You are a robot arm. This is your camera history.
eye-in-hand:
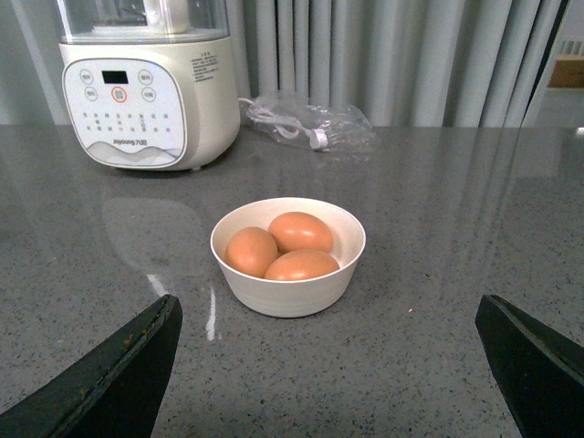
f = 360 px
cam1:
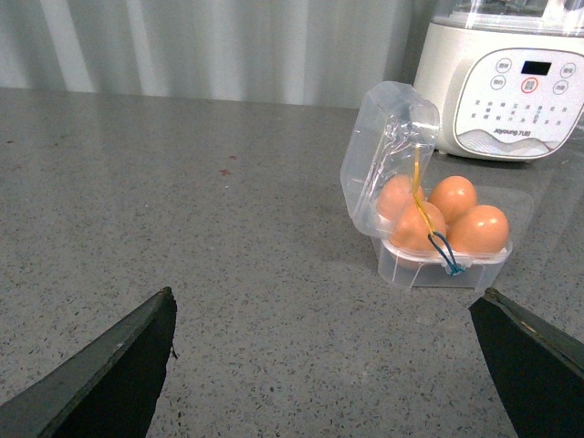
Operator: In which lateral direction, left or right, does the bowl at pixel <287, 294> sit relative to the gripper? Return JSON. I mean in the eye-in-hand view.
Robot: {"answer": "left"}
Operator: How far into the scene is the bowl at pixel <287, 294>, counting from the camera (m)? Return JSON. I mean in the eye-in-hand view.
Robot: {"answer_m": 0.237}
